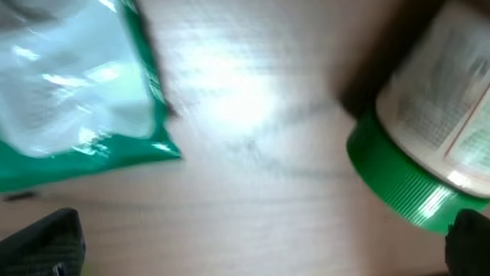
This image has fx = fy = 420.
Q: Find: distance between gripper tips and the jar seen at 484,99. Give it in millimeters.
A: approx. 101 mm
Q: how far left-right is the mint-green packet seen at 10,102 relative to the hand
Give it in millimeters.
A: 96 mm to the left
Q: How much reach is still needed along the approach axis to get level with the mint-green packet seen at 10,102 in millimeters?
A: approx. 67 mm
